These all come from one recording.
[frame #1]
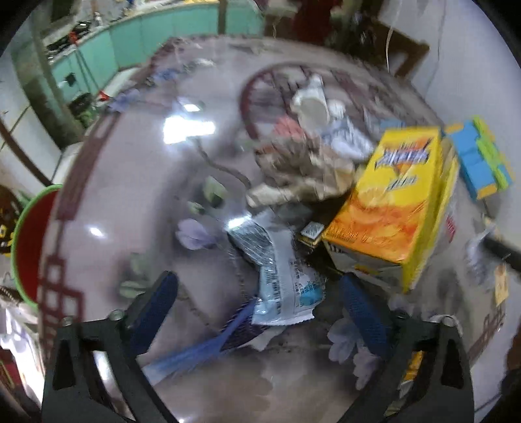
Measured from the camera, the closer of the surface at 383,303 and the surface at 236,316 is the surface at 383,303.
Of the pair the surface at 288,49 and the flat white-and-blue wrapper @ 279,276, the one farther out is the surface at 288,49.
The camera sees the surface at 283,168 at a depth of 13.2 centimetres.
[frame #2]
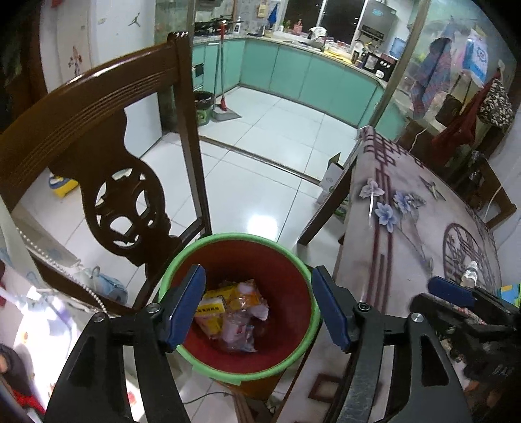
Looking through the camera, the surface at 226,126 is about 166.0 centimetres away.
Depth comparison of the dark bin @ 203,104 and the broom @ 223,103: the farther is the broom.
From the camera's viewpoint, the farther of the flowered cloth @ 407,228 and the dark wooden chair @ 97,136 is the flowered cloth.
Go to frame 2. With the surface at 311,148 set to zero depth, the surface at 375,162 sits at -125.6 centimetres.
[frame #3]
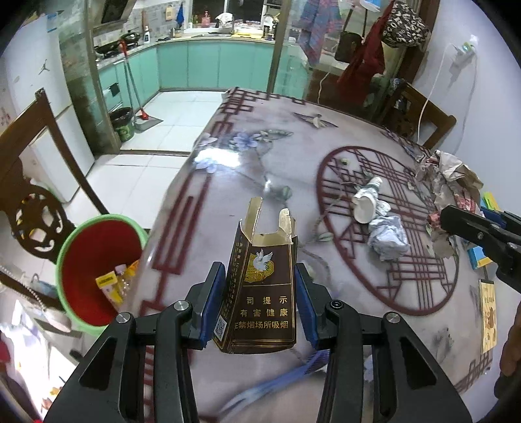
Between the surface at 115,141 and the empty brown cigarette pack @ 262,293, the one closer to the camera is the empty brown cigarette pack @ 262,293.
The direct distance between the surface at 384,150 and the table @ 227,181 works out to 46.8 centimetres.
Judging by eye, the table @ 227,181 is 32.1 centimetres from the camera.
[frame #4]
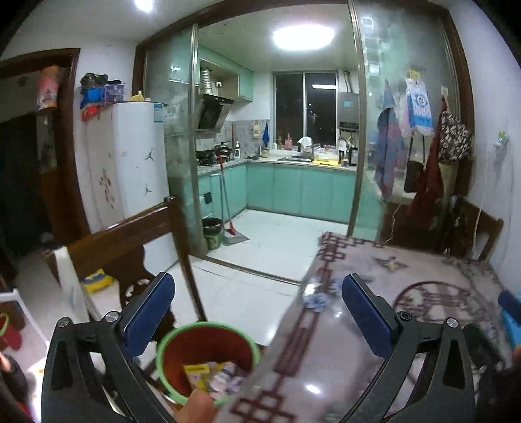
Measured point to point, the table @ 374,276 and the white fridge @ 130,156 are 150.9 centimetres apart.
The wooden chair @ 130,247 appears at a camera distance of 44.3 centimetres.
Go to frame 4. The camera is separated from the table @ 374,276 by 50.2 centimetres.
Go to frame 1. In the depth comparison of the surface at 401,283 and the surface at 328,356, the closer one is the surface at 401,283.
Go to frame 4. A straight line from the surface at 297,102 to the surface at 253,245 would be 232.8 centimetres long.
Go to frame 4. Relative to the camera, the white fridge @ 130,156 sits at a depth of 115.3 centimetres.
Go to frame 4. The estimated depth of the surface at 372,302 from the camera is 8.0 centimetres.
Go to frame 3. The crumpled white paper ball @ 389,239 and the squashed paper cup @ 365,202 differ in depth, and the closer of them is the crumpled white paper ball.
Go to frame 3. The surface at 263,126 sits 43.5 centimetres from the camera.
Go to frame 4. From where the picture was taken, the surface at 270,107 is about 292.5 centimetres away.
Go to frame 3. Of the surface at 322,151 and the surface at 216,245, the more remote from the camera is the surface at 322,151.
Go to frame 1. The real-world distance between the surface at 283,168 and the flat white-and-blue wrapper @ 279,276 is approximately 7.6 centimetres.
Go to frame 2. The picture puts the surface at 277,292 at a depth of 42.3 centimetres.
